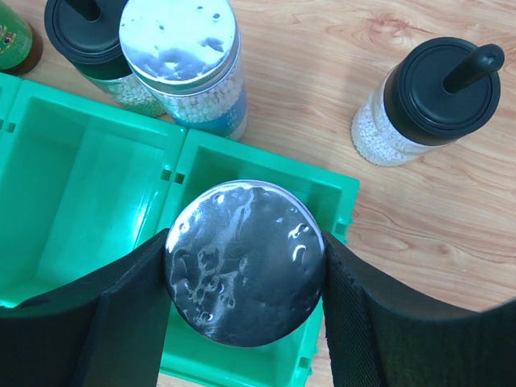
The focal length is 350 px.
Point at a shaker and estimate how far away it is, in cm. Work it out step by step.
Position in the image: (432, 105)
Endpoints: (407, 56), (450, 142)
Apparent size = sqrt((450 - 407)**2 + (142 - 56)**2) = 96 px
Real size ~ 5.8 cm
Distance = focal length * real size / apparent size = 350 * 5.8 / 96 = 21.1 cm
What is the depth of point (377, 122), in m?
0.246
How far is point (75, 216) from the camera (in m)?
0.306
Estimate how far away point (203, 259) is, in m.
0.119
